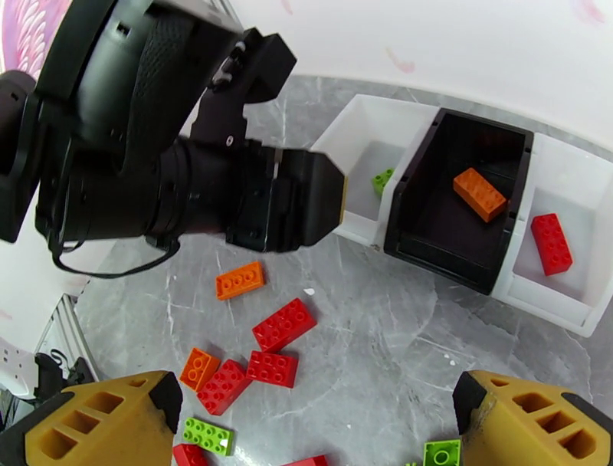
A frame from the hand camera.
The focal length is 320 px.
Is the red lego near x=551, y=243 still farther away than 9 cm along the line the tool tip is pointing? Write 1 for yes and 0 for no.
1
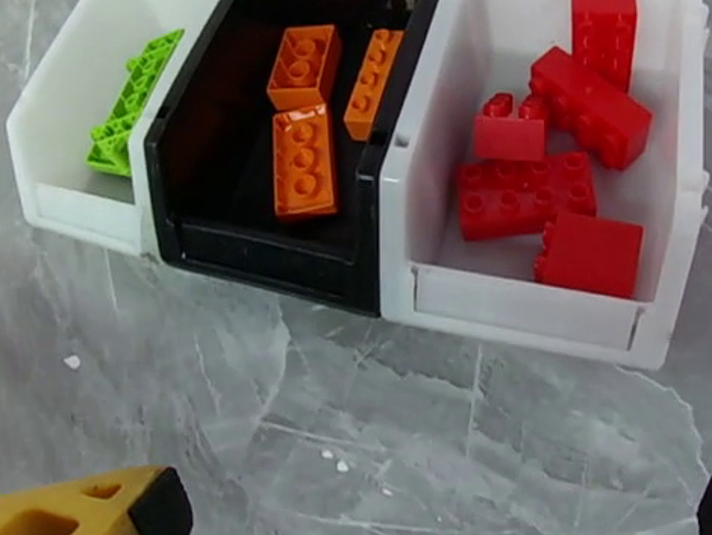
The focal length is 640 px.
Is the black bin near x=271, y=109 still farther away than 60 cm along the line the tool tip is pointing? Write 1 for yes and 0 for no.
0
